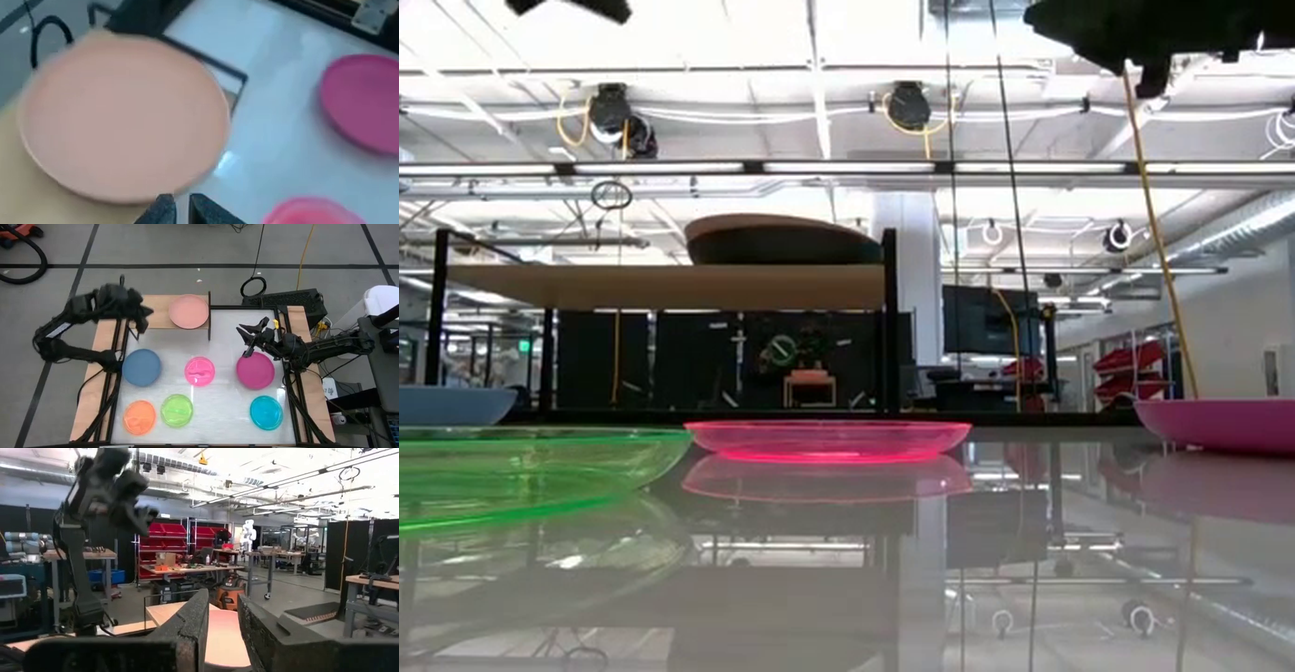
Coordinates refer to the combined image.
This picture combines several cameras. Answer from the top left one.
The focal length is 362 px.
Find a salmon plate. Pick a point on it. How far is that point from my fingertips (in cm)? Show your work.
Where the fingertips would meet: pixel (183, 213), depth ~ 11.0 cm
Salmon plate: pixel (125, 118), depth ~ 37.8 cm
Ahead = object depth - fingertip depth = 37.8 - 11.0 = 26.8 cm
Right of the fingertips ~ -3.6 cm
Down from the fingertips ~ -5.2 cm
Distance = sqrt(ahead**2 + right**2 + down**2) = sqrt(26.8**2 + (-3.6)**2 + (-5.2)**2) = 27.5 cm
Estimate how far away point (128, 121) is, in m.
0.377
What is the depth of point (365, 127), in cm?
56.8
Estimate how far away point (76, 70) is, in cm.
40.8
